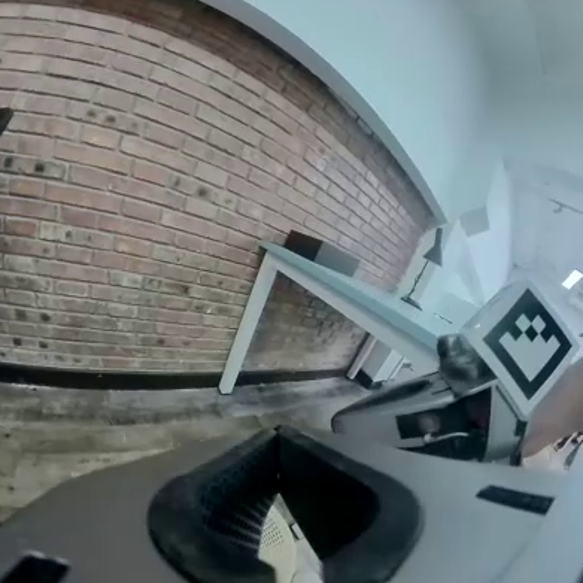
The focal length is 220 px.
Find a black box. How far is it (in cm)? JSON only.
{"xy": [316, 249], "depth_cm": 78.0}
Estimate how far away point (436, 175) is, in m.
1.027
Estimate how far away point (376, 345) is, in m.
1.676
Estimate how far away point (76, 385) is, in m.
0.727
